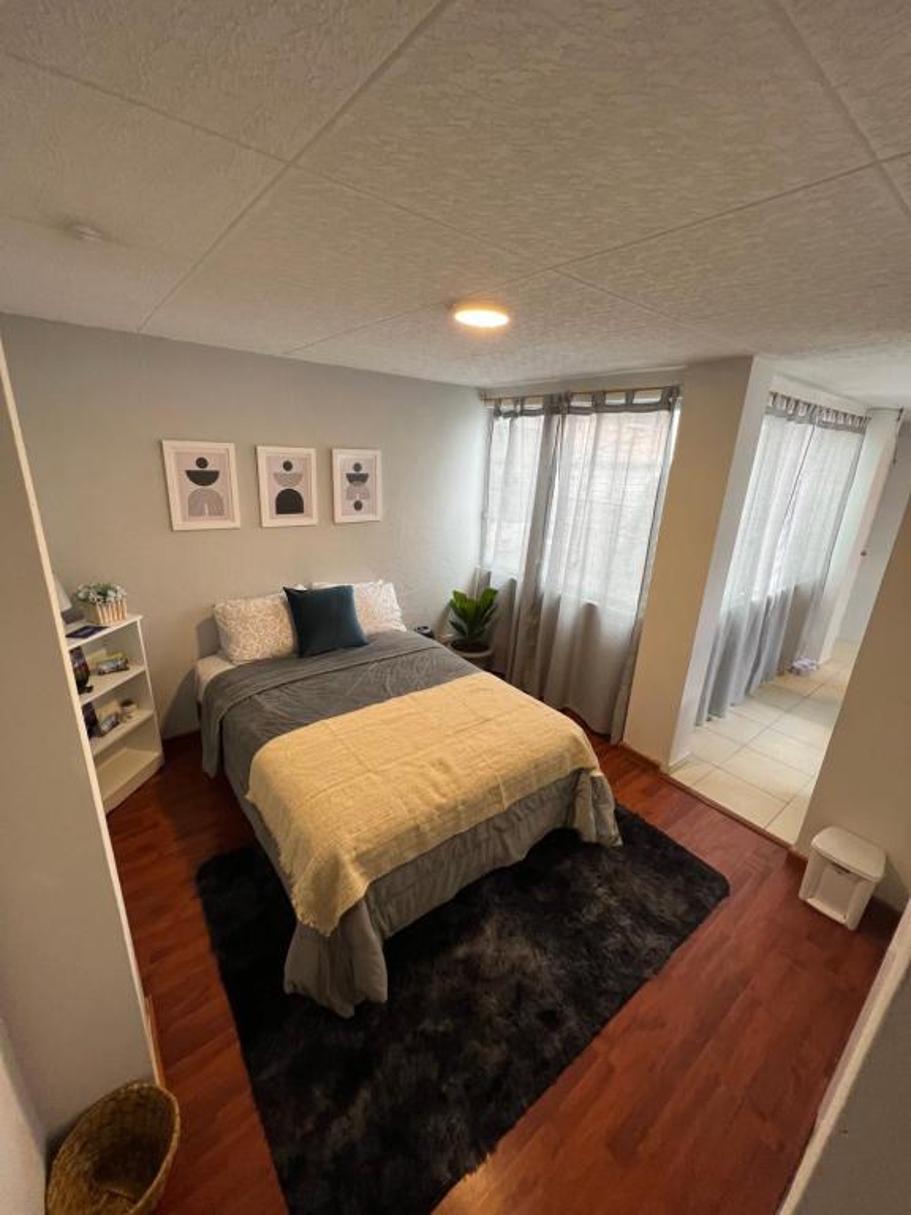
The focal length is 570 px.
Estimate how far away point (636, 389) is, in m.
2.650
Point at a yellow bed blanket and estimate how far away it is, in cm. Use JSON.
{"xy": [410, 785], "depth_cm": 186.4}
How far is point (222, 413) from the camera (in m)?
2.617
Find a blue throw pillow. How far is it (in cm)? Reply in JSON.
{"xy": [325, 619], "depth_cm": 281.8}
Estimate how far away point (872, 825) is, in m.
2.057
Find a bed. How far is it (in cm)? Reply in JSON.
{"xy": [389, 790], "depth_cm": 183.7}
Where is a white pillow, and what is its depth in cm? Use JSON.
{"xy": [374, 606], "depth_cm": 311.6}
